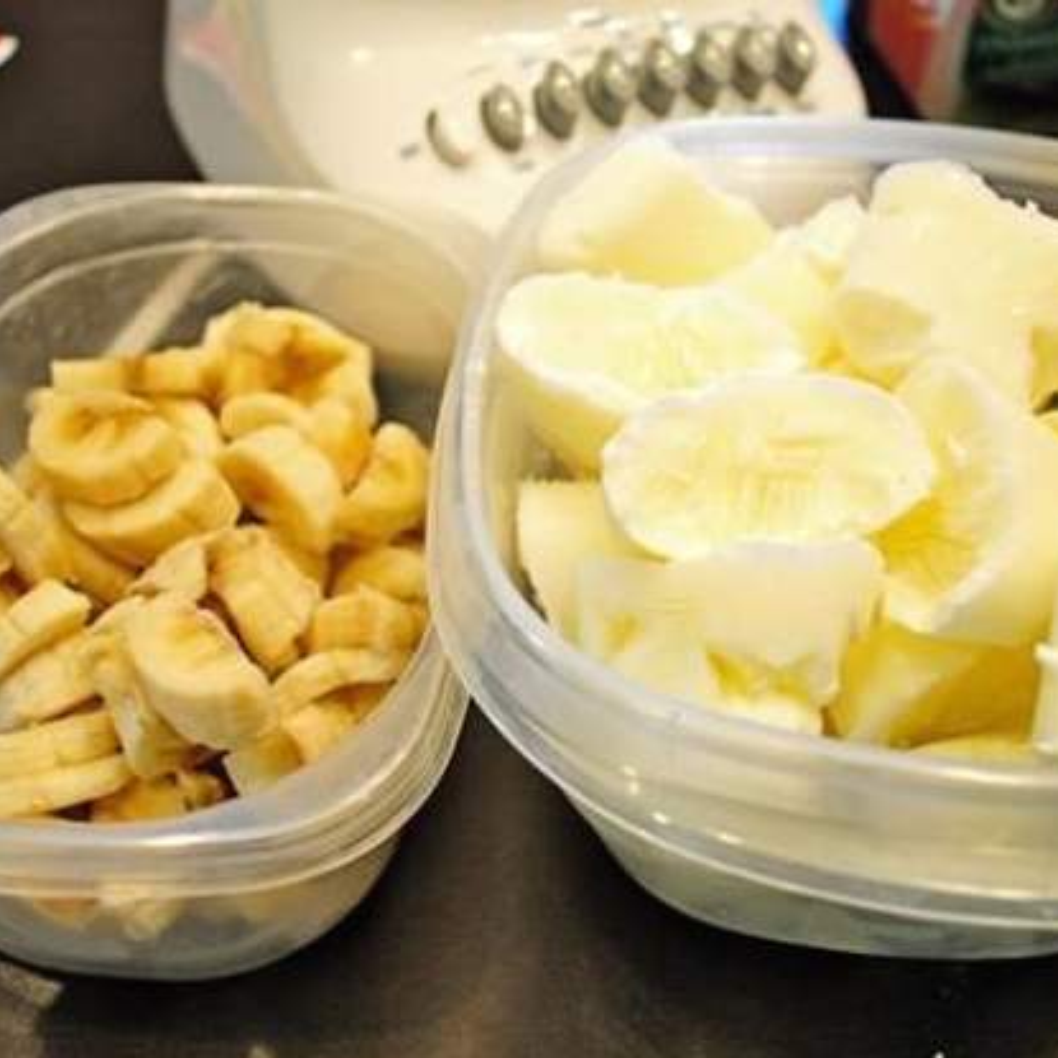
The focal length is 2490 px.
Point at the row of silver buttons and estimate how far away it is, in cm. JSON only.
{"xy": [638, 85], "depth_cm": 49.6}
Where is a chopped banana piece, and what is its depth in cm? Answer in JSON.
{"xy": [36, 791], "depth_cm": 37.0}
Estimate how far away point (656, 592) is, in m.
0.345
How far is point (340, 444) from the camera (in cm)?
42.2
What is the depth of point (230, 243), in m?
0.473
